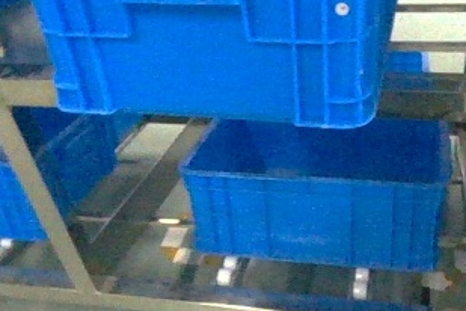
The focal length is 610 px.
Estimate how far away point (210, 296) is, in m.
1.01
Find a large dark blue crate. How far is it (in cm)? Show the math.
Pixel: (279, 190)
Edge pixels: (185, 182), (445, 197)
Size in pixels = √((445 − 185)² + (197 − 182)²) = 260 px
True size ≈ 41.4 cm
Depth = focal length × true size ÷ size in pixels = 610 × 41.4 ÷ 260 = 97.1 cm
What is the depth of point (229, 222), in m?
1.02
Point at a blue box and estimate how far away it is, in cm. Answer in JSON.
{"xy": [246, 8], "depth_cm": 49.8}
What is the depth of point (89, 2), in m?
0.53
